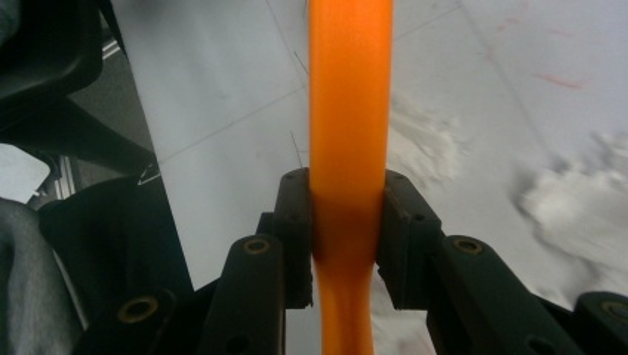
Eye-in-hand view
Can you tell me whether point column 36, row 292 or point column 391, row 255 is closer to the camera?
point column 391, row 255
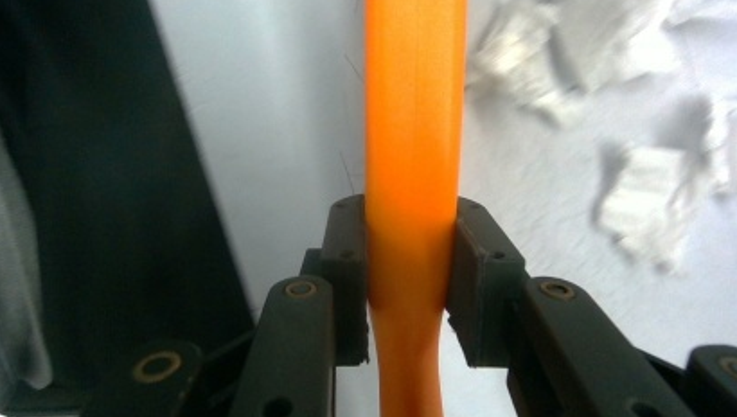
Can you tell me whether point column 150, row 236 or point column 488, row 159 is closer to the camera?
point column 488, row 159
